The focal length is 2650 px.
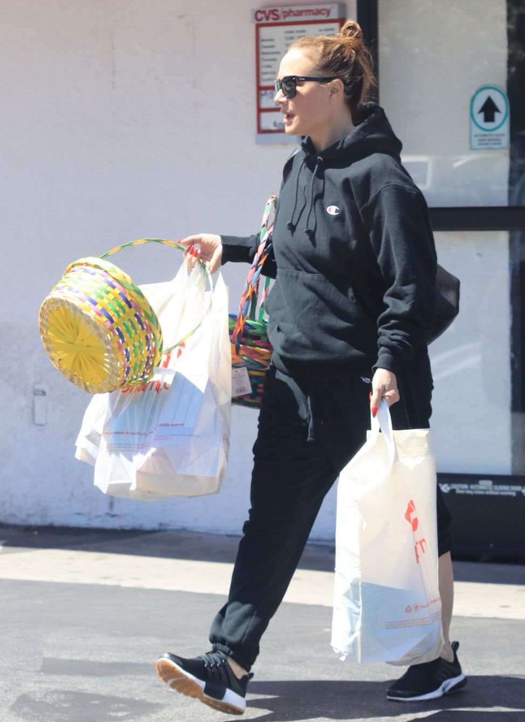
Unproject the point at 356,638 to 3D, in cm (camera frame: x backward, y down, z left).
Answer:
(-726, 76, -26)

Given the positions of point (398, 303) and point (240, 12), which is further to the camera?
point (240, 12)

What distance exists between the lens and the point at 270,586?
7856 millimetres

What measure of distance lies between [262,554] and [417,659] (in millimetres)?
649

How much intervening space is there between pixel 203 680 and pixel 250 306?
1.48m

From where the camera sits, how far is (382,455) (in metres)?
7.29

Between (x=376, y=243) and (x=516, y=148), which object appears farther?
(x=516, y=148)

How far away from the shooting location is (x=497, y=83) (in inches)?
493

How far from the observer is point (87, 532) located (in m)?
13.7

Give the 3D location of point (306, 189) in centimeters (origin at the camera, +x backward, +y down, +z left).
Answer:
(-780, -50, -13)

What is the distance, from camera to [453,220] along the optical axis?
12.4 meters

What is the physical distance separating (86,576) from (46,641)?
235 centimetres

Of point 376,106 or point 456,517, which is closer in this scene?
point 376,106

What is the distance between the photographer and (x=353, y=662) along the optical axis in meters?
8.64

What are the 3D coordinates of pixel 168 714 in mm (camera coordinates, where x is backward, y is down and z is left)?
(-7934, 1056, 280)

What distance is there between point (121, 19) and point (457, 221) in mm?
2153

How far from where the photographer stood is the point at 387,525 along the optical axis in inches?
287

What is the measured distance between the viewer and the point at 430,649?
24.4 ft

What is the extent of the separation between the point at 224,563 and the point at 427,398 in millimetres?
4545

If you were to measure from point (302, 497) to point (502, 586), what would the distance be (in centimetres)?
372

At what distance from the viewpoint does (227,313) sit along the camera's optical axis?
8493 mm
